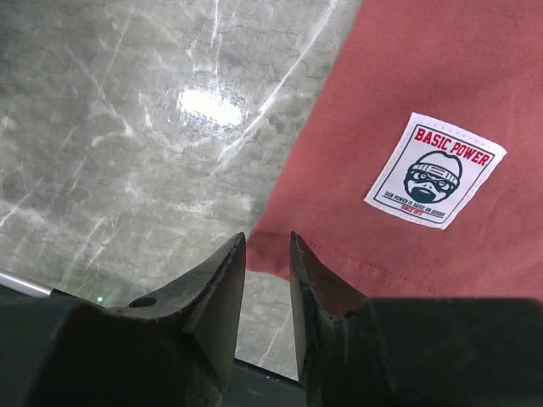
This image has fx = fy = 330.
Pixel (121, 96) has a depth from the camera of 0.149m.
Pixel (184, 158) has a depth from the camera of 0.156m.
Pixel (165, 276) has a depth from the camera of 0.187m.
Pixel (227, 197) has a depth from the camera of 0.160m.
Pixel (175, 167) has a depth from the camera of 0.158m.
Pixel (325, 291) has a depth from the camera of 0.084m.
